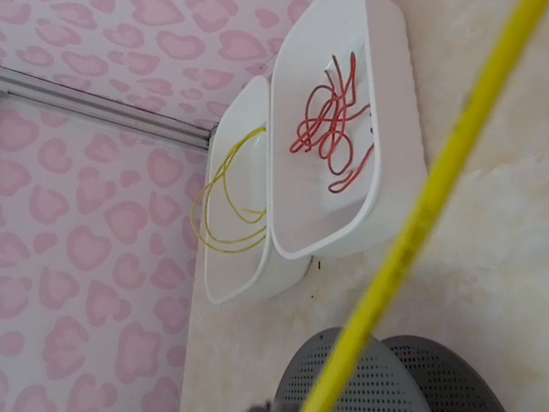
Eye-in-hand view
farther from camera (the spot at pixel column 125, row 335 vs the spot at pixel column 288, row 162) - the spot at pixel column 125, row 335
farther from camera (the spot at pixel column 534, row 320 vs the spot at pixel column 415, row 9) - the spot at pixel column 415, row 9
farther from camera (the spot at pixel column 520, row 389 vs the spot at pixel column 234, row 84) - the spot at pixel column 234, row 84
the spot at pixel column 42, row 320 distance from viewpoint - 792 mm
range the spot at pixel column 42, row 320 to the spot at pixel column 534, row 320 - 722 mm
